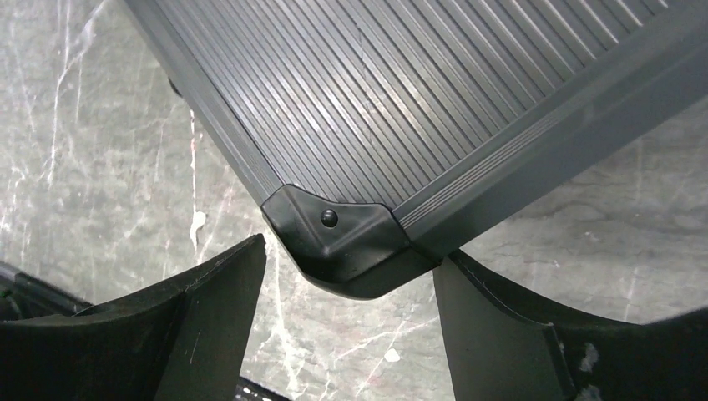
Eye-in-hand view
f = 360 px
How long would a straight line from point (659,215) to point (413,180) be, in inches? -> 5.2 in.
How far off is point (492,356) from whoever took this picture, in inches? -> 3.2 in.
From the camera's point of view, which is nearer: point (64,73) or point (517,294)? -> Point (517,294).
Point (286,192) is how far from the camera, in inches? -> 4.7 in.
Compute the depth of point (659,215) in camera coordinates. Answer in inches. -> 6.4 in.
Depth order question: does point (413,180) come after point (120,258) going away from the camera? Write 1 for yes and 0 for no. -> 0
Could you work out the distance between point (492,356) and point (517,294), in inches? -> 0.6 in.
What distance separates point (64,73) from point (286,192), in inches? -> 12.7 in.
